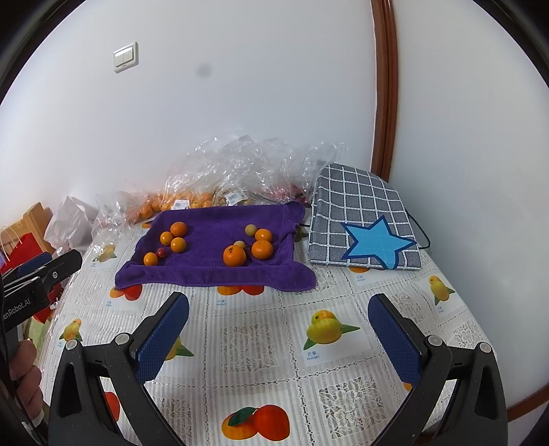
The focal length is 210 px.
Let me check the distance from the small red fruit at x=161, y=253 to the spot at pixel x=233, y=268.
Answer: Estimated: 0.182 m.
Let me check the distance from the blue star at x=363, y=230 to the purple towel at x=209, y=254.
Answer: Estimated: 0.329 m.
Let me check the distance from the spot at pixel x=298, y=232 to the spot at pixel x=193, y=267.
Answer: Estimated: 0.242 m.
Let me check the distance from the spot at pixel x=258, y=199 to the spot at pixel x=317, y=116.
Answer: Estimated: 0.324 m.
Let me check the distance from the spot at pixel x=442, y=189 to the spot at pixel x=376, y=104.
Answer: Estimated: 0.358 m.
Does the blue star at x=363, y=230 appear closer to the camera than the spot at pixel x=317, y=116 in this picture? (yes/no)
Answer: yes
